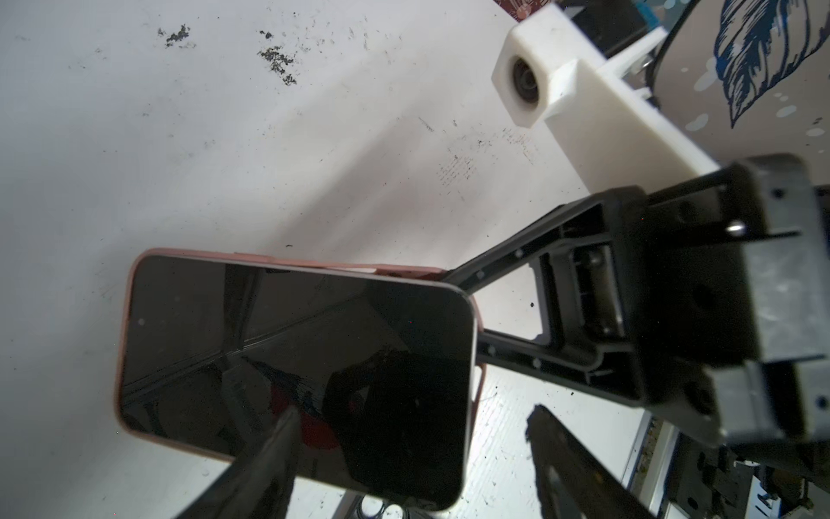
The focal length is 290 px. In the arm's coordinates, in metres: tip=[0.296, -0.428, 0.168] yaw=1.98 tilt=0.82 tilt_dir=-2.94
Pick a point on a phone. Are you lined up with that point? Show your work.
Phone: pixel (249, 336)
Where the gripper would land if lowered vertically: (369, 386)
Error right in the picture ≈ -0.058 m
Error up in the picture ≈ 0.026 m
Picture right, in the arm's axes = (cos(yaw), sin(yaw)) = (cos(1.98), sin(1.98)) = (-0.398, 0.917)
Picture up, in the arm's axes = (-sin(yaw), cos(yaw)) = (-0.917, -0.398)
Move = error right · picture right + error up · picture up = -0.058 · (-0.398, 0.917) + 0.026 · (-0.917, -0.398) = (-0.001, -0.064) m
New position = tip + move = (0.296, -0.428) + (-0.001, -0.064) = (0.295, -0.492) m
Length of the move = √((-0.001)² + (-0.064)²) = 0.064 m
Lined up (within 0.02 m)? 0.064 ≥ 0.02, so no
